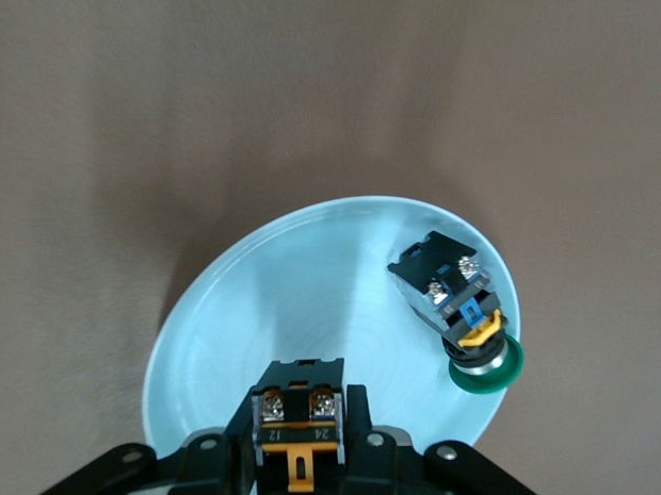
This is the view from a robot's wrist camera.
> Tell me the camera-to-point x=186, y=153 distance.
0.159 m
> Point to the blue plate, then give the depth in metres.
x=308, y=280, 0.188 m
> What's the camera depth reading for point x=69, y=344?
0.169 m
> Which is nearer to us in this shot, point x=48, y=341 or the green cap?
point x=48, y=341
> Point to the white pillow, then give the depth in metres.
I don't see the white pillow anywhere in the frame.
